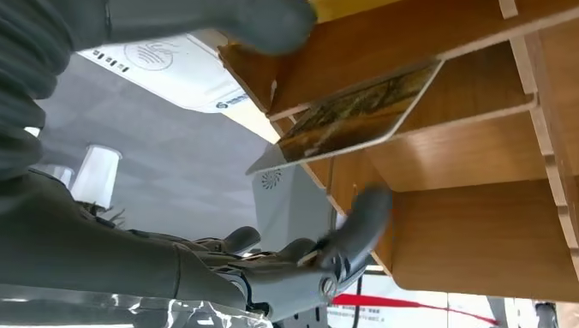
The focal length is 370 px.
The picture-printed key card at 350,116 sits eleven centimetres from the camera.
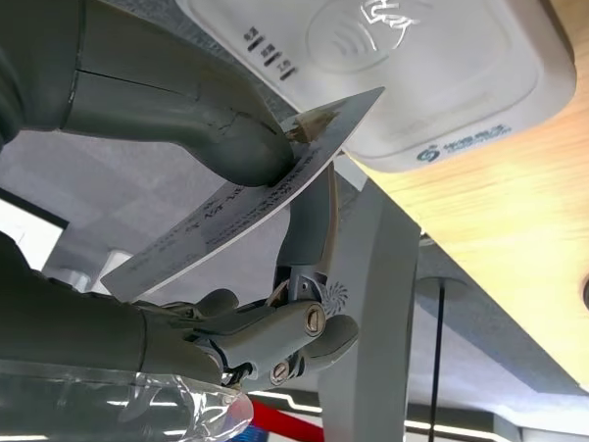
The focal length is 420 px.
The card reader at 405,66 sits fourteen centimetres from the camera.
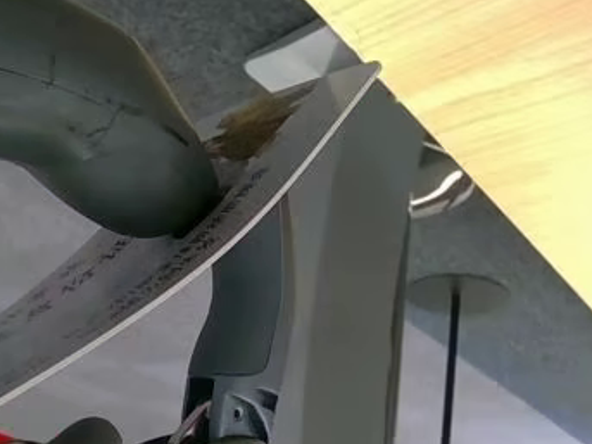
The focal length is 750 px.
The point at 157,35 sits one hundred forty-one centimetres from the camera.
